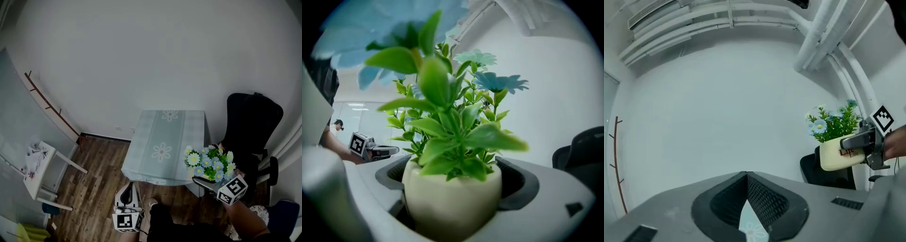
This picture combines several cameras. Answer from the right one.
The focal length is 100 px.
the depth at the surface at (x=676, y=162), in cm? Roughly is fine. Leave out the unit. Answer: 68
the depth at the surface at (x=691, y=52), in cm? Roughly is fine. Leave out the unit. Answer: 110
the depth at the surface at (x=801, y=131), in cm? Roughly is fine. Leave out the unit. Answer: 89
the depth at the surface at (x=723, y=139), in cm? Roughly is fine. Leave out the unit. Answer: 80
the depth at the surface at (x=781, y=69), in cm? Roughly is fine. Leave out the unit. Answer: 110
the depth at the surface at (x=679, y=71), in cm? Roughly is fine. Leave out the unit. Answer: 98
